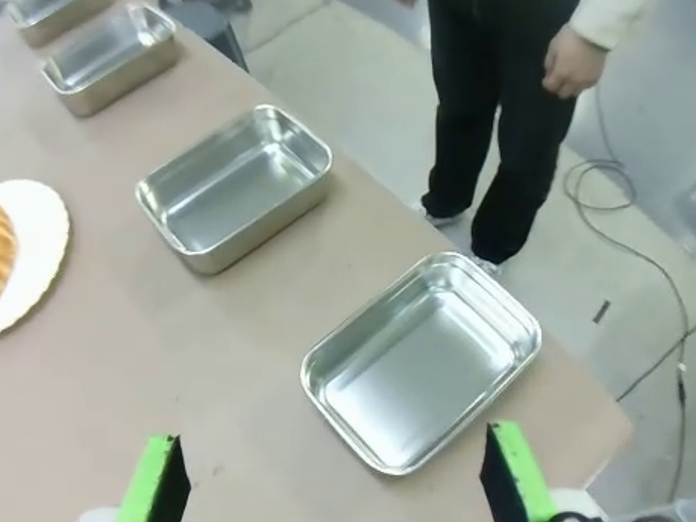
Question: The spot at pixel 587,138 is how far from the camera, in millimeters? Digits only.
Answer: 1809

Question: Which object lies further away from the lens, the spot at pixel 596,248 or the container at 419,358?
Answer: spot at pixel 596,248

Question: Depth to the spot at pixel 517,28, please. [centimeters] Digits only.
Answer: 83.7

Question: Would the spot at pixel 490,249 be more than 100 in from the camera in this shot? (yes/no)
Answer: No.

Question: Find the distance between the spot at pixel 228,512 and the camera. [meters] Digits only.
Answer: 0.418

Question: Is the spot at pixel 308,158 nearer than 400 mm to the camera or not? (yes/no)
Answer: No.

